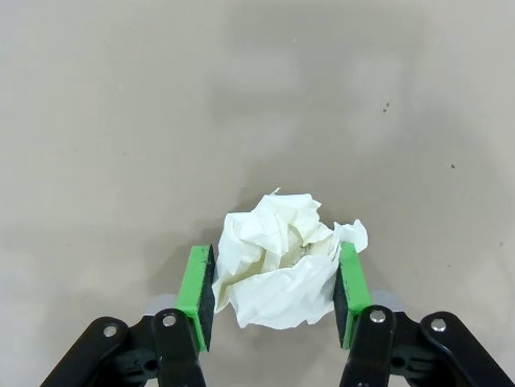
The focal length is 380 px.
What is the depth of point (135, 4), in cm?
14.4
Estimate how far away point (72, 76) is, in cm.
15.2
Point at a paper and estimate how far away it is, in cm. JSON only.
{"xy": [276, 266], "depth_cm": 12.9}
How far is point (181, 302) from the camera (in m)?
0.108
